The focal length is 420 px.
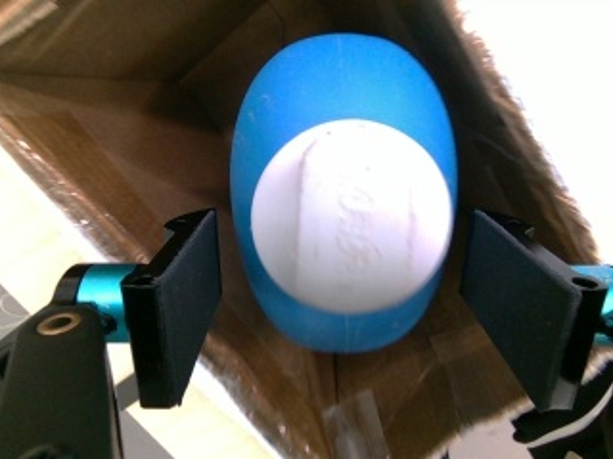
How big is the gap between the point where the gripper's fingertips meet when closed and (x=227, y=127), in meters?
0.172

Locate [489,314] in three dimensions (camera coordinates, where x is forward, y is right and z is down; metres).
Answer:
(0.096, 0.042, 0.020)

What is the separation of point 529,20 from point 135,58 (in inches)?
8.31

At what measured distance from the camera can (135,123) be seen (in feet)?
0.510

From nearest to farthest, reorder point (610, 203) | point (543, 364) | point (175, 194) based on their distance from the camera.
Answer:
point (543, 364)
point (175, 194)
point (610, 203)

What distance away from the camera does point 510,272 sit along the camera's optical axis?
8.7cm

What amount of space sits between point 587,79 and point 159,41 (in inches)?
9.21

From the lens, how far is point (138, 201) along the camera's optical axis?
0.118 m

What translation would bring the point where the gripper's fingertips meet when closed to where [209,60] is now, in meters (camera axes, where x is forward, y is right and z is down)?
(0.134, -0.067, -0.109)

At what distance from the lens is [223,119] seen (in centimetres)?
25.8

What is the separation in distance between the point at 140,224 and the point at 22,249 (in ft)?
0.860

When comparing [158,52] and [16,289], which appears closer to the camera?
[158,52]

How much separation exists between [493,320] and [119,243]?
0.296 feet

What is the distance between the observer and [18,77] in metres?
0.106

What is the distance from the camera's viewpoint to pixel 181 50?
0.199 meters

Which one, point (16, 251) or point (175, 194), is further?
point (16, 251)

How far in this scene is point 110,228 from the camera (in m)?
0.105

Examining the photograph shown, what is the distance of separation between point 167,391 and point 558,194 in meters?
0.095

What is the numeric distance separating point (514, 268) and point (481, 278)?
0.013m

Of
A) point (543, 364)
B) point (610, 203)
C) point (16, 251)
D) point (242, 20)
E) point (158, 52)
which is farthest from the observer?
point (16, 251)

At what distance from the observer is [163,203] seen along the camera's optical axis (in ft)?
0.452

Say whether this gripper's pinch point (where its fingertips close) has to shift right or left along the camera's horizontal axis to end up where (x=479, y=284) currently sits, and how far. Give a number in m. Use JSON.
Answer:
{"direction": "right", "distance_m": 0.032}

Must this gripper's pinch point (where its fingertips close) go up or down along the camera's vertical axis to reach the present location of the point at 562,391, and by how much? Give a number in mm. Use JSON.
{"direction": "down", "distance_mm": 22}

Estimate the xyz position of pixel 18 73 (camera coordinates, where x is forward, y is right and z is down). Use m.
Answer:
(0.107, -0.074, -0.040)

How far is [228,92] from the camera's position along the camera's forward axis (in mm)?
253

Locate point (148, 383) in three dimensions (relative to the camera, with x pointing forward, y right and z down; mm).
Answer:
(76, -29, 28)

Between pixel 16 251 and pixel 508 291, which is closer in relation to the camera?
pixel 508 291
